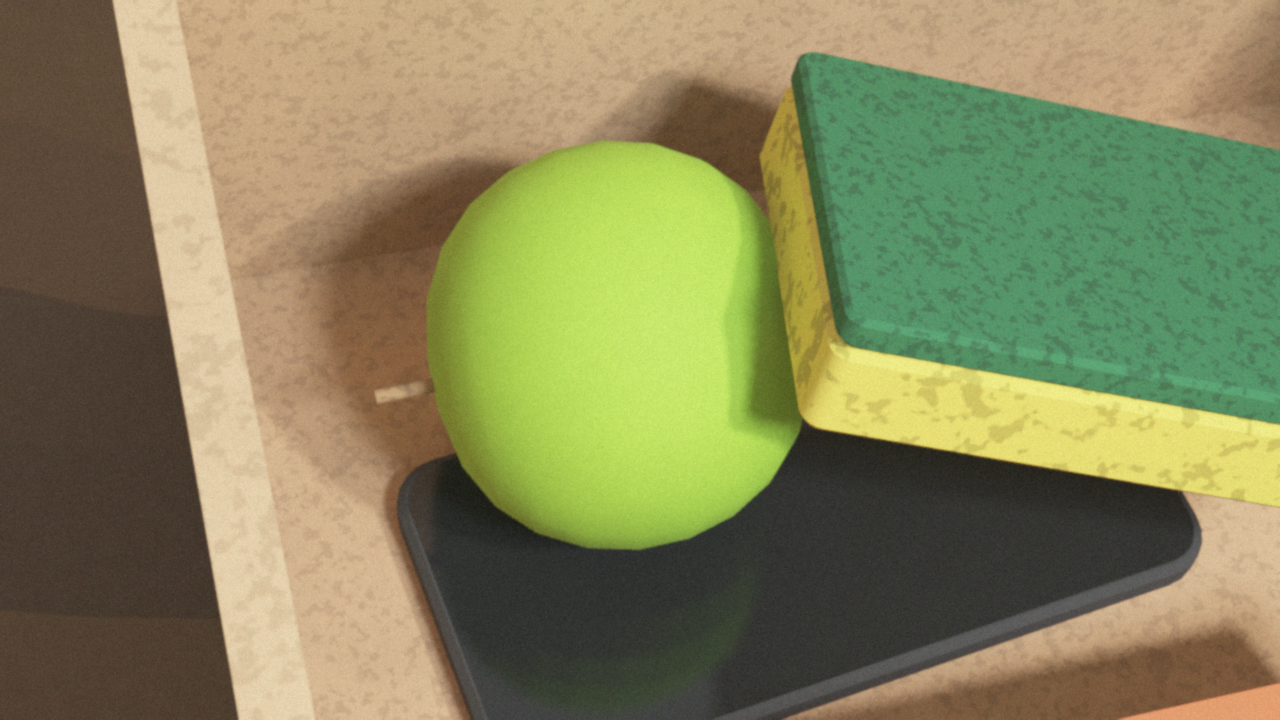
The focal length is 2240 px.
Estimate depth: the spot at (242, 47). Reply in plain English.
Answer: 0.388 m from the camera.
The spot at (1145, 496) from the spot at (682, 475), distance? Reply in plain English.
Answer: Estimated: 0.107 m.
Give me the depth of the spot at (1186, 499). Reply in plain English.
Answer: 0.427 m, roughly.
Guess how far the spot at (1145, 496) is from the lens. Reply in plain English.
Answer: 0.425 m.
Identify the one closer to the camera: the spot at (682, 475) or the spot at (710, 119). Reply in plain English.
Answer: Closer: the spot at (682, 475)
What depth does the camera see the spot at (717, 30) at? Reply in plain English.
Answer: The spot at (717, 30) sits about 0.418 m away.
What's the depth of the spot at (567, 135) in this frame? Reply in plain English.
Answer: 0.434 m or so.
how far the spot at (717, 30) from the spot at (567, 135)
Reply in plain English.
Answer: They're about 0.037 m apart.
